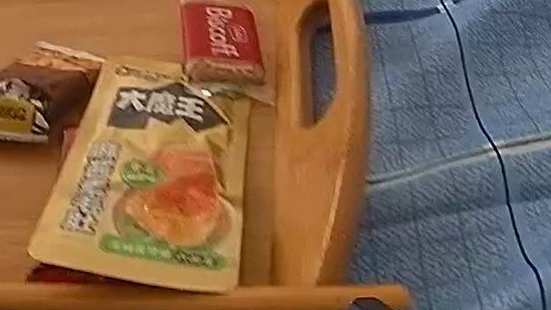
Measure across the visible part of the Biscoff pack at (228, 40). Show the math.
True size ~ 3.6 cm
Edge pixels: (182, 40), (260, 40)
Size in the image = 260 - 182 = 78 px
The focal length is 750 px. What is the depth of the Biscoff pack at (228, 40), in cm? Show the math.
Distance from the camera = focal length * true size / size in the image = 750 * 3.6 / 78 = 34.6 cm
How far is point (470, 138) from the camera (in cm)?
28.3
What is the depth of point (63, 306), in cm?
22.6
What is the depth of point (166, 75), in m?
0.32
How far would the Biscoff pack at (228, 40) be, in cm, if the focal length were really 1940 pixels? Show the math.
Distance from the camera = focal length * true size / size in the image = 1940 * 3.6 / 78 = 89.5 cm
